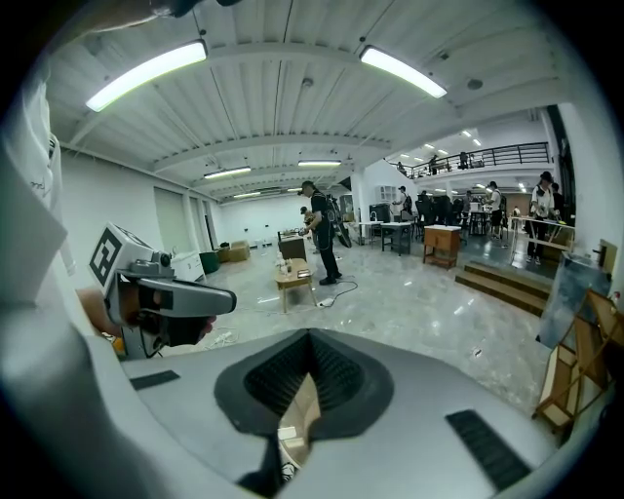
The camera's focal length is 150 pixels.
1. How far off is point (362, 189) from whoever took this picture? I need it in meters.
Depth: 4.581 meters.
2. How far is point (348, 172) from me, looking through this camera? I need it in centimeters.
I'd say 479.1 centimeters.
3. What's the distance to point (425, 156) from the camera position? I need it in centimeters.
The depth is 364.0 centimeters.
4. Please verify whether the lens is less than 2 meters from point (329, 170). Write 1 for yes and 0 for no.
0
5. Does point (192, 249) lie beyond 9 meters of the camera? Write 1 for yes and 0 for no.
0
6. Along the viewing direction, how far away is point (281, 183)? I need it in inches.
189.3 inches from the camera.
